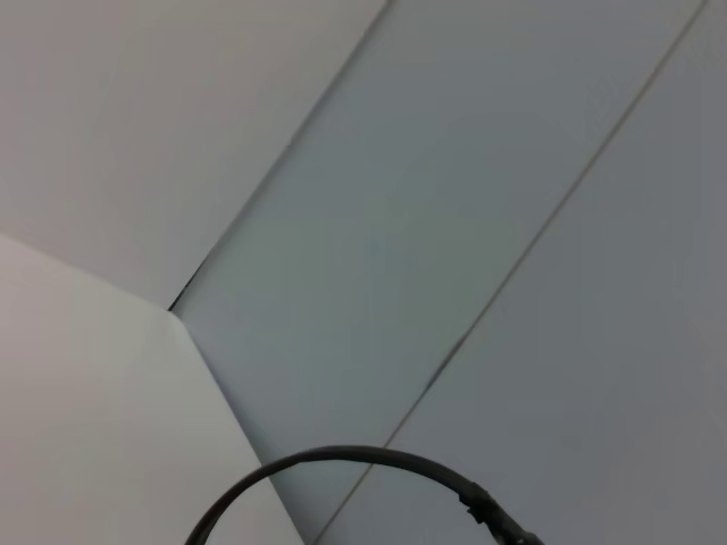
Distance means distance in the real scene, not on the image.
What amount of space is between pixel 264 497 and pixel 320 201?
0.309m

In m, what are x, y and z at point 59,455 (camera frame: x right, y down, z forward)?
(-0.195, 0.114, 0.435)

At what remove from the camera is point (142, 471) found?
0.483 metres

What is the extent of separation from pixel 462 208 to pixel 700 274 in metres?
0.212

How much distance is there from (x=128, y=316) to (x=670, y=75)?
1.827ft

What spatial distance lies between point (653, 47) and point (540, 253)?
17.7 centimetres

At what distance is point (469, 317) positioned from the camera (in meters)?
0.539

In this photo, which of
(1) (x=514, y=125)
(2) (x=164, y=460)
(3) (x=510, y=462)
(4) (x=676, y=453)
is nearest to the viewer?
(4) (x=676, y=453)

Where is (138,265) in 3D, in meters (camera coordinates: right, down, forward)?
(-0.264, -0.010, 0.784)

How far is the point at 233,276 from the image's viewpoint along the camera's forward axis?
78.6cm

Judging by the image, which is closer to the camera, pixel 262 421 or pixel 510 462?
pixel 510 462

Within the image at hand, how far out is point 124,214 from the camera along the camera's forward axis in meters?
0.749

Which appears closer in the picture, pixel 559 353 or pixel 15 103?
pixel 559 353

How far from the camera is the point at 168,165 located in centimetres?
74.6

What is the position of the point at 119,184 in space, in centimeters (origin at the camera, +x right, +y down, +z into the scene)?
(-26.5, -9.5, 73.2)

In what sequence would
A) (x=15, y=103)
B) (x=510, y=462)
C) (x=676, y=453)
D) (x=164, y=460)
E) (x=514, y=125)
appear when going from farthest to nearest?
(x=15, y=103) → (x=514, y=125) → (x=164, y=460) → (x=510, y=462) → (x=676, y=453)

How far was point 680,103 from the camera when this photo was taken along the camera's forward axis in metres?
0.487

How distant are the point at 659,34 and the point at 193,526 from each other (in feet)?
1.603

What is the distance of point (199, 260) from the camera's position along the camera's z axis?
2.684 feet

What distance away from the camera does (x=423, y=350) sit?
558 mm

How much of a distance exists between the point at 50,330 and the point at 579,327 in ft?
1.393

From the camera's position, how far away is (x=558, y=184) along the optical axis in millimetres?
532

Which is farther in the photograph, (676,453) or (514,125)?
(514,125)
